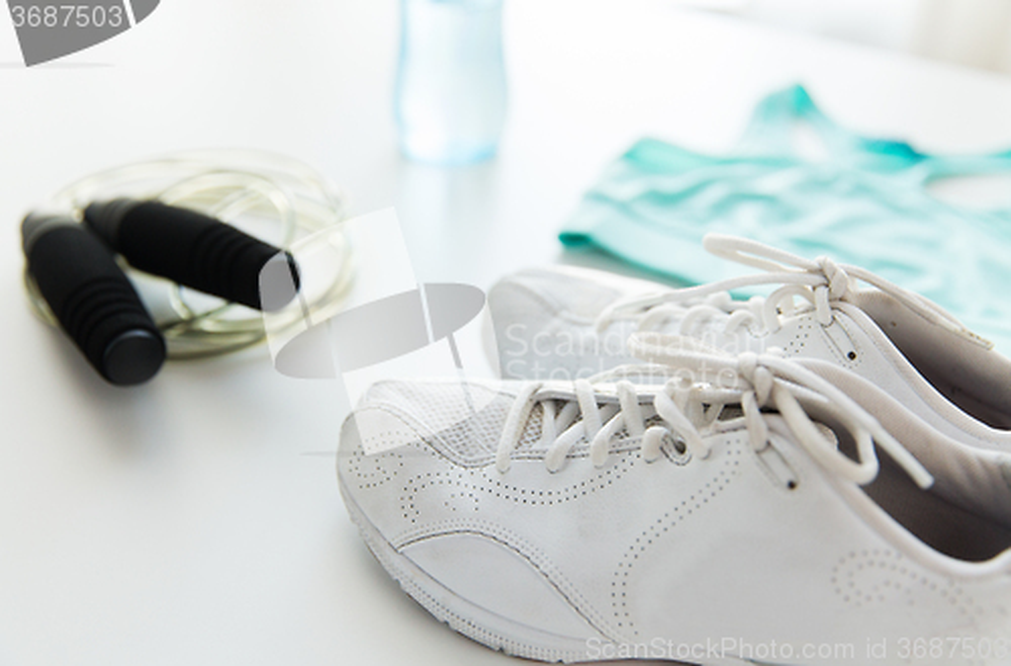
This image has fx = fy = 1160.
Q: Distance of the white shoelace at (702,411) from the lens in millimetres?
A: ~385 mm.
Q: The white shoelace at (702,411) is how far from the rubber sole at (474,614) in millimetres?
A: ~102 mm.
